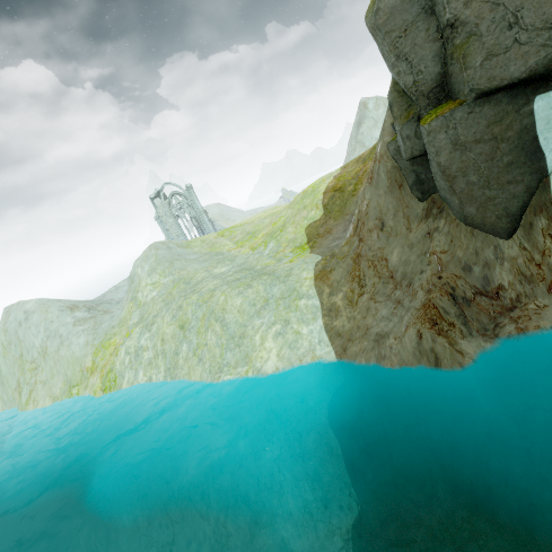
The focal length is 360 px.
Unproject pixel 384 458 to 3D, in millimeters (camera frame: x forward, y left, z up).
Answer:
(14244, -4423, -7437)

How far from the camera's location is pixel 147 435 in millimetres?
22766

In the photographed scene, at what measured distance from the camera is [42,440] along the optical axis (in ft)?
95.9

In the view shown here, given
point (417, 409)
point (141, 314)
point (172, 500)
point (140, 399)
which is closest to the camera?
point (417, 409)

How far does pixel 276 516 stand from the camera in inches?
598

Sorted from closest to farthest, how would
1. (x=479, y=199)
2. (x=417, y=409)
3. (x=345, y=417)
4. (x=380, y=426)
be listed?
(x=479, y=199)
(x=417, y=409)
(x=380, y=426)
(x=345, y=417)

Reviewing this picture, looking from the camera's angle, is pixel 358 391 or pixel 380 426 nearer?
pixel 380 426

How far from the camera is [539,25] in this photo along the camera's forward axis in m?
10.4

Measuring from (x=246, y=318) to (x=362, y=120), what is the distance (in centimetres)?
5547

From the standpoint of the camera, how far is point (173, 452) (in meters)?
20.2

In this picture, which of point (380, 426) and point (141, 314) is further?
point (141, 314)

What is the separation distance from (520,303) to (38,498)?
33.1 meters

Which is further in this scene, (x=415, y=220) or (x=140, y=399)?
(x=140, y=399)

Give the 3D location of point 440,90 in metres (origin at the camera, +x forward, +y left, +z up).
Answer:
(12.77, -5.93, 6.62)

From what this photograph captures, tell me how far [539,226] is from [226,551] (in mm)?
19170

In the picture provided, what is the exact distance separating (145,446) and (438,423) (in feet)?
56.1

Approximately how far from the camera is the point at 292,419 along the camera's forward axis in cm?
1673

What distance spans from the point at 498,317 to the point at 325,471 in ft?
30.8

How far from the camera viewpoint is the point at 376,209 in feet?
59.8

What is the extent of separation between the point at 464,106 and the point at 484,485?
12921 millimetres

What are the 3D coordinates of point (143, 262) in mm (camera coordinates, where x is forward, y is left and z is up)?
(34814, 12310, 1221)

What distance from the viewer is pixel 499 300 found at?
13.4m

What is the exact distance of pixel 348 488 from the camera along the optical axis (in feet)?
47.0
